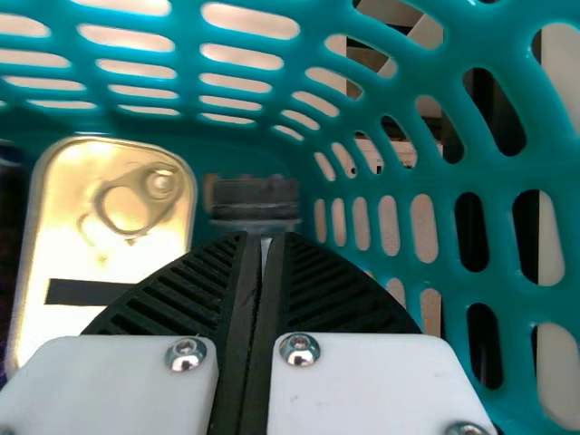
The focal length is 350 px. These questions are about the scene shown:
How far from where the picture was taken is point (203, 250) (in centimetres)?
11.3

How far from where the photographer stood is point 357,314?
0.088m

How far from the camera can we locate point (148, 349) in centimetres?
7.0

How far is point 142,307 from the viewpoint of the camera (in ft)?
0.285

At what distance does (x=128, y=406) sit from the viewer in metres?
0.059

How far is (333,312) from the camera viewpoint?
88mm
